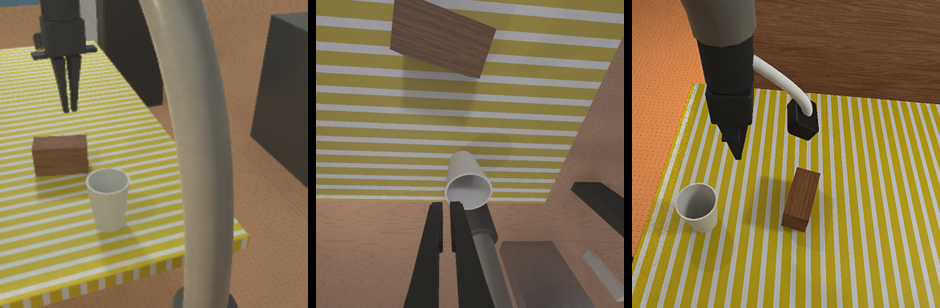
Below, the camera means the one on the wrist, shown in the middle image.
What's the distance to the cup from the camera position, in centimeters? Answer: 27.9 centimeters
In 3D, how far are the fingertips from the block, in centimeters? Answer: 16.8 centimeters
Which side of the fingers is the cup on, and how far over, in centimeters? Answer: Right by 4.0 centimeters
